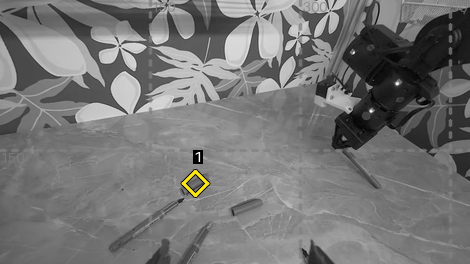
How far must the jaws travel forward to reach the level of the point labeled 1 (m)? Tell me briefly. 0.241 m forward.
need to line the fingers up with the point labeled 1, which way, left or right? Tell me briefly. Left!
